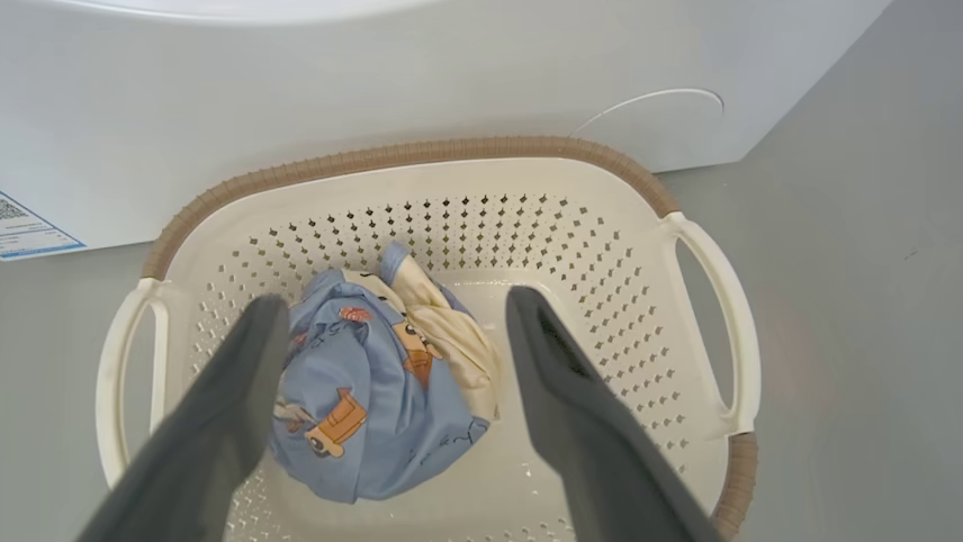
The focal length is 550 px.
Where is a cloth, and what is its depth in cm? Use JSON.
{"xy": [376, 426], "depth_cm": 29.3}
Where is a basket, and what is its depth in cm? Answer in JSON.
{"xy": [541, 213], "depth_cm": 34.0}
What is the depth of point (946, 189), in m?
0.427
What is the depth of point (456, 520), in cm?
33.2
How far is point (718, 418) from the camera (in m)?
0.245
